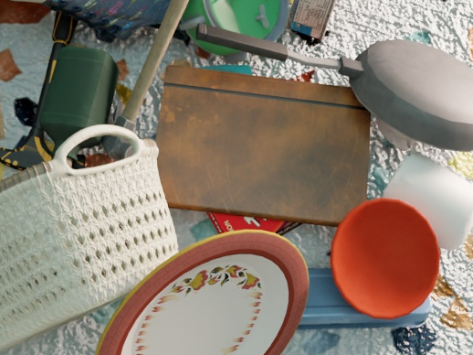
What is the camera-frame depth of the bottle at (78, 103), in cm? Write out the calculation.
Edge pixels: (79, 46), (56, 148)
Actual size across the view: about 11.2 cm
Apparent size = sqrt((79 - 56)^2 + (148 - 46)^2) = 105 px
Focal length: about 840 px
Distance = focal length * actual size / apparent size = 840 * 11.2 / 105 = 89.6 cm
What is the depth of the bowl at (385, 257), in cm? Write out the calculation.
Edge pixels: (386, 197), (386, 319)
Actual size across the view: about 12.5 cm
Apparent size = 319 - 197 = 122 px
Distance = focal length * actual size / apparent size = 840 * 12.5 / 122 = 86.1 cm
